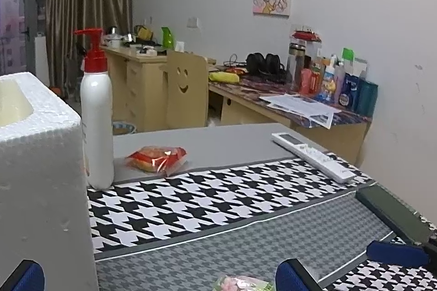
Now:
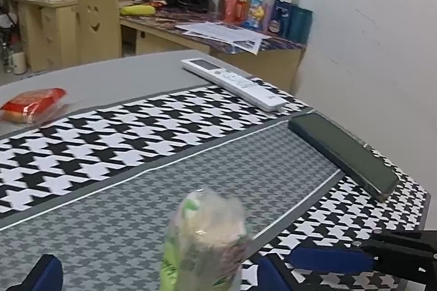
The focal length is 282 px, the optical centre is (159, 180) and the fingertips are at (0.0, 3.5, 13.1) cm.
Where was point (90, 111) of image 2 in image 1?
[205, 171]
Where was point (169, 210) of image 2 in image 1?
[273, 251]
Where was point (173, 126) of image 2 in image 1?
[270, 190]
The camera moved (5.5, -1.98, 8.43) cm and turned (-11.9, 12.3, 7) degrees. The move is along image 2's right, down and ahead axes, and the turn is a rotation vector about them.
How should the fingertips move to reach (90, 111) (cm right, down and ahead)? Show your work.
Match in image 1: (205, 171)
Lens distortion: too large to triangulate
Depth by eye ≈ 32.2 cm
Right of the camera ≈ -8.2 cm
Down from the camera ≈ -8.1 cm
From the fingertips = (right, down, depth) - fingertips = (-8.2, -8.1, 32.2) - (0.0, 3.5, 13.1) = (-8.2, -11.6, 19.1) cm
Between the fingers? no
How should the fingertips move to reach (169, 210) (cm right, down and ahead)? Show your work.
Match in image 1: (273, 251)
Lens distortion: too large to triangulate
Depth by eye ≈ 21.7 cm
Right of the camera = (x - centre x) × depth / focal length = (169 - 159) × 21.7 / 282 = 0.8 cm
Down from the camera = (y - centre y) × depth / focal length = (210 - 180) × 21.7 / 282 = 2.3 cm
From the fingertips = (right, down, depth) - fingertips = (0.8, 2.3, 21.7) - (0.0, 3.5, 13.1) = (0.8, -1.2, 8.6) cm
Between the fingers? no
